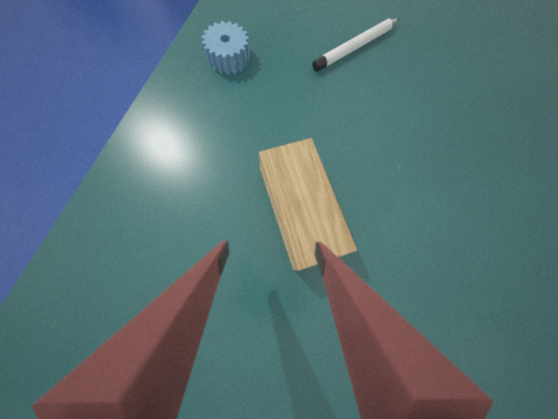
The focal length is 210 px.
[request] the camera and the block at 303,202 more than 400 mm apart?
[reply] no
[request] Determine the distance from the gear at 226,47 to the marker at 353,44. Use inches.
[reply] approximately 5.6 in
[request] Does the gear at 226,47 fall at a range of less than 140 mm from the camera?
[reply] no
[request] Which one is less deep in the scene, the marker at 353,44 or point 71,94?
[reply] the marker at 353,44
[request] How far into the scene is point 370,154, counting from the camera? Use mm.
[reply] approximately 219 mm
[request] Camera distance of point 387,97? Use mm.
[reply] approximately 238 mm
